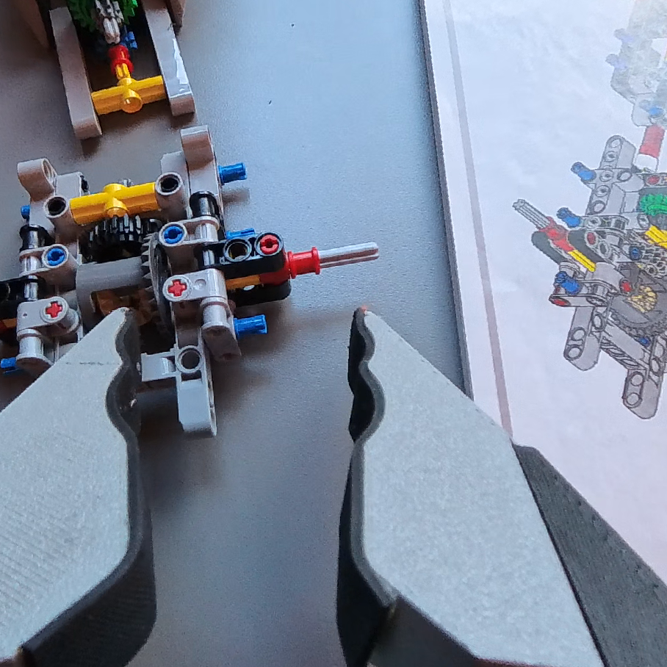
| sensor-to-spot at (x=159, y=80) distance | 19.6 centimeters |
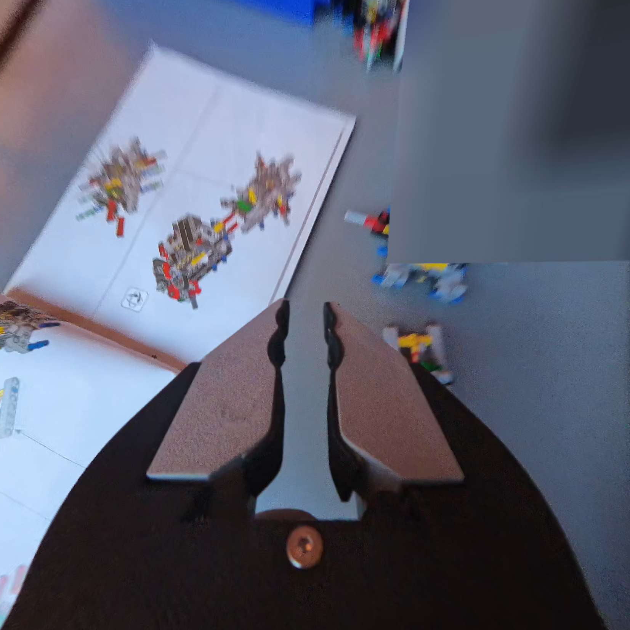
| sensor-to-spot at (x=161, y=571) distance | 4.4 centimeters |
